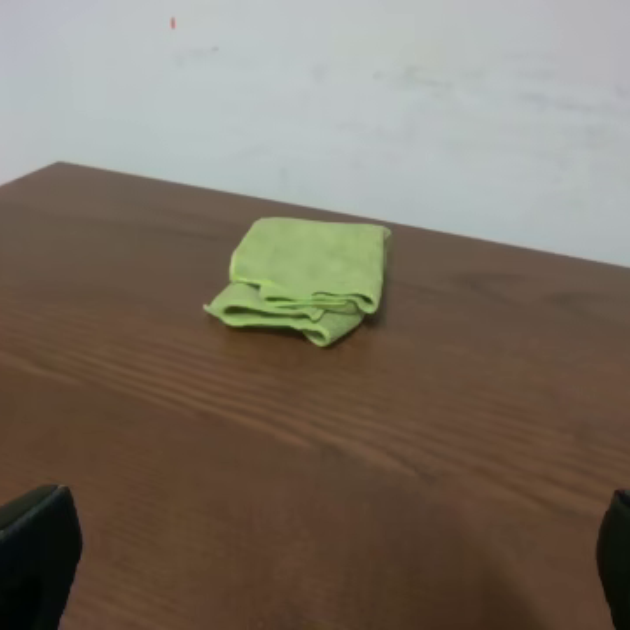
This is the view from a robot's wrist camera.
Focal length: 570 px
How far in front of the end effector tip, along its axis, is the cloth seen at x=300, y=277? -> ~34.4 cm.
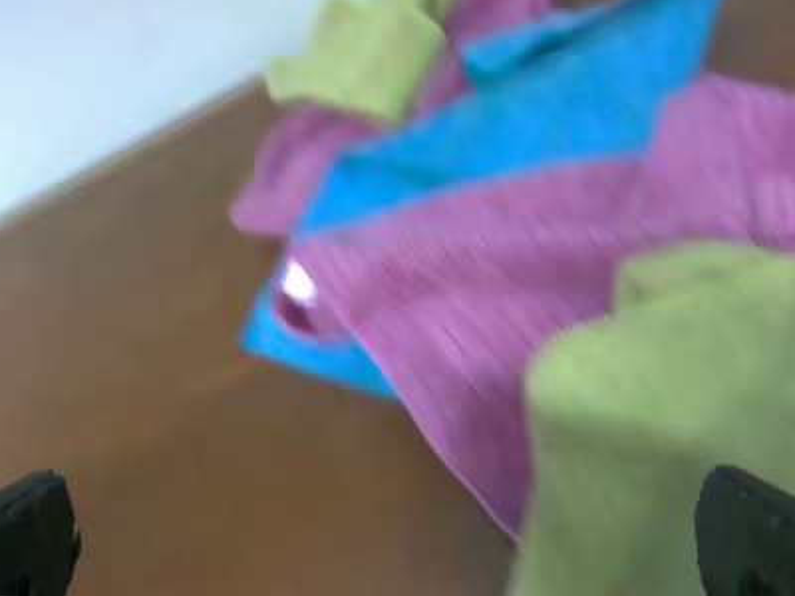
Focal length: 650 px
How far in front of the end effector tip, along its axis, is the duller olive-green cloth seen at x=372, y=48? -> ~38.2 cm.
